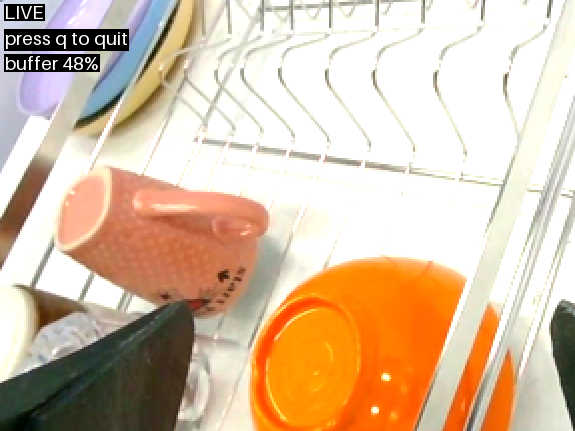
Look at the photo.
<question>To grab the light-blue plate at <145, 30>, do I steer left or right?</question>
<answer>Left</answer>
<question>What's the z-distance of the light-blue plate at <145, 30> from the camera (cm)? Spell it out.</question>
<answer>Fifty-one centimetres</answer>
